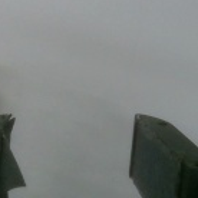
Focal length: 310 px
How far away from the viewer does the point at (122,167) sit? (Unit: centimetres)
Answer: I'd say 15.4cm.
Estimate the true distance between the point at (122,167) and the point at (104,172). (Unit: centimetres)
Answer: 1.0cm
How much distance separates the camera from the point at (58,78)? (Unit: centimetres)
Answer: Roughly 16.5cm from the viewpoint.
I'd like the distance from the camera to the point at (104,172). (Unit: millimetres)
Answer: That's 150mm.
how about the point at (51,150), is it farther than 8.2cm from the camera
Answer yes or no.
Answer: Yes
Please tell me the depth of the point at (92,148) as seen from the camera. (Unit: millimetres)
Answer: Looks like 154mm.
